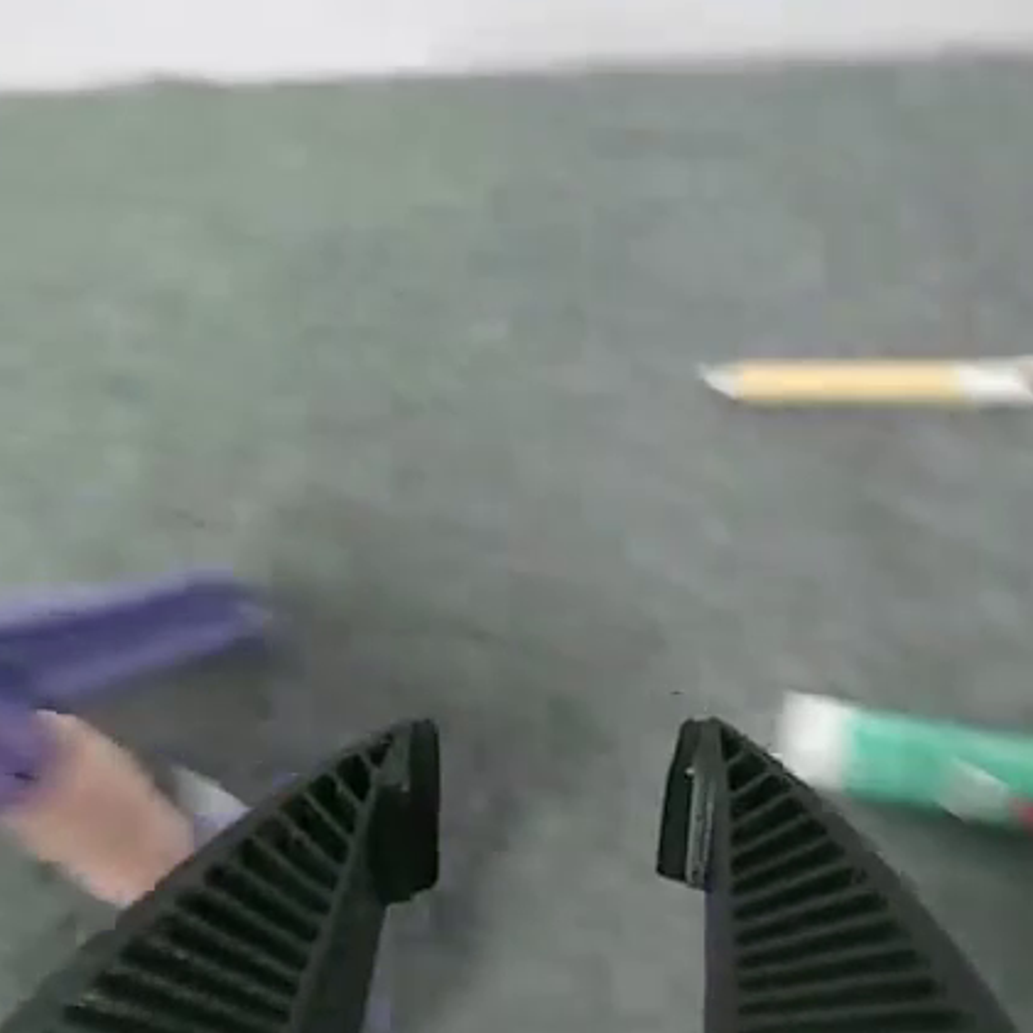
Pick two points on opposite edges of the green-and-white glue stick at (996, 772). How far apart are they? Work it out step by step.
Physical size ~ 2.0 cm
Opposite edges: (985, 821), (1005, 733)
Size in the image = sqrt((1005 - 985)**2 + (821 - 733)**2) = 90 px
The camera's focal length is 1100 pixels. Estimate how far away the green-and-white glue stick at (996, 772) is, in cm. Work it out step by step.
Depth = focal length * physical size / size in the image = 1100 * 2.0 / 90 = 24.4 cm
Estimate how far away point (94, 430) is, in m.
0.361
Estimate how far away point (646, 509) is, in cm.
30.5
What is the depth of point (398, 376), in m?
0.349
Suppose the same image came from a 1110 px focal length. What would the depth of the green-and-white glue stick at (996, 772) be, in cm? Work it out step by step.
Depth = focal length * physical size / size in the image = 1110 * 2.0 / 90 = 24.7 cm
